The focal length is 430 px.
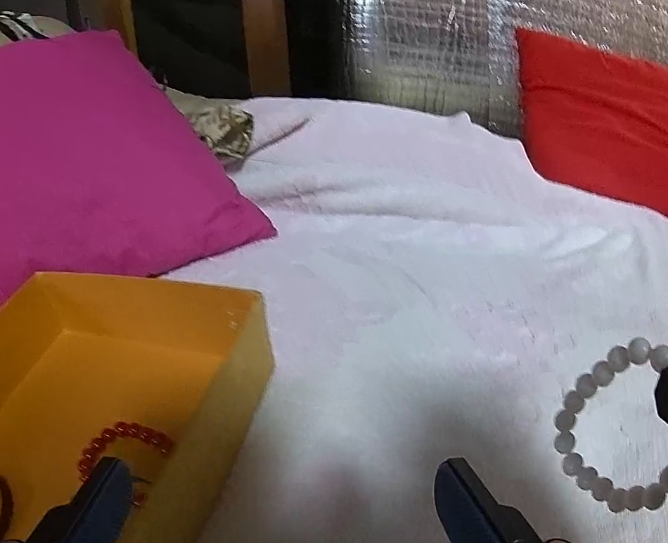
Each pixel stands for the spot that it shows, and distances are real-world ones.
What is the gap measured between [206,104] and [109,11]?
1.295 ft

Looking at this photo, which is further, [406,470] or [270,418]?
[270,418]

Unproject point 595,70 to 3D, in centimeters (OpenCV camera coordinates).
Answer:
(52.9, -42.3, 68.3)

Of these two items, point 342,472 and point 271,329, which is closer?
point 342,472

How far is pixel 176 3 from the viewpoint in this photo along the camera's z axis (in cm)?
72.6

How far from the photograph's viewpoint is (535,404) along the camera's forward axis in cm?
25.1

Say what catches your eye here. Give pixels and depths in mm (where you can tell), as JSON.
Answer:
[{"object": "wooden cabinet", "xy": [196, 5], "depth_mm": 722}, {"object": "pale pink blanket", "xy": [421, 258], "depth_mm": 402}, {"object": "red cushion", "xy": [611, 124], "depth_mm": 654}, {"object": "orange box", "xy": [154, 314], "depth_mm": 269}, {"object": "magenta pillow", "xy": [34, 174], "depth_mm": 296}, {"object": "red bead bracelet", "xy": [126, 431]}]

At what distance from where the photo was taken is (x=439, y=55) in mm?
853

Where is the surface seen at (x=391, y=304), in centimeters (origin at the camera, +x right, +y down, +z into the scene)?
(4.5, 2.5, 33.6)

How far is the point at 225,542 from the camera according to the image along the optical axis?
17.2 cm

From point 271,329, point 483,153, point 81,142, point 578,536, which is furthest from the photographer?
point 483,153

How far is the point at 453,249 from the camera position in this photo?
1.383ft

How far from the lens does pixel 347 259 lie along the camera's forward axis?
1.311ft

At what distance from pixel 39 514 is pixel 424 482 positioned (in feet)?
0.71

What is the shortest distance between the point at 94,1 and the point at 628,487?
1.17 meters

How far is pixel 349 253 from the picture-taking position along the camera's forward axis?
41.2 cm

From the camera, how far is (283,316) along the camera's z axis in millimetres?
322

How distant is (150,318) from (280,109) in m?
0.42
